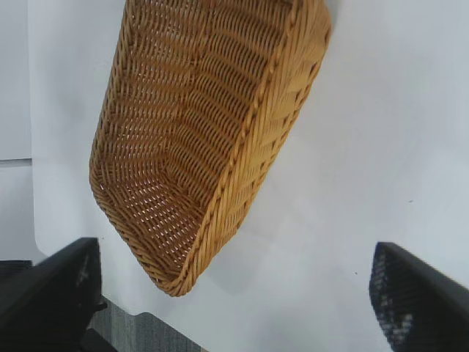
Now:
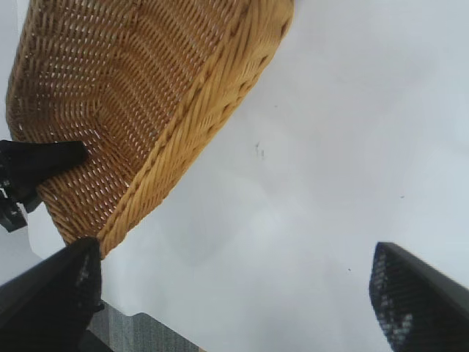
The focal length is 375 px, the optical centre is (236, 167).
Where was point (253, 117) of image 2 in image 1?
hidden
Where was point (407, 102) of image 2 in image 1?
[417, 106]
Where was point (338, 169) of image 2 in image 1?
[345, 172]
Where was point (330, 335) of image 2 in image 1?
[335, 339]
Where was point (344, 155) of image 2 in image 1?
[352, 158]
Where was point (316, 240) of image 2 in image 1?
[323, 243]
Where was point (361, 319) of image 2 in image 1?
[367, 324]
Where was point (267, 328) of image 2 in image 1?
[271, 330]
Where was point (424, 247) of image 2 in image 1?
[432, 253]
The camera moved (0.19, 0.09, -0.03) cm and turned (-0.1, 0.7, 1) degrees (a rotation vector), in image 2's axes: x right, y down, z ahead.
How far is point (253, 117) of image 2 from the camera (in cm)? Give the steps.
In image 1: hidden, so can't triangulate
Depth by eye: about 34.5 cm
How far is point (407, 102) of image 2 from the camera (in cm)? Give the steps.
In image 1: (417, 106)
Lens distortion: small
Without the rotation = (417, 106) rotated by (0.1, -0.7, -1) degrees = (410, 103)
Shift in x = 410 - 407 = 3 px, too small to triangulate
Depth by eye: about 26.5 cm
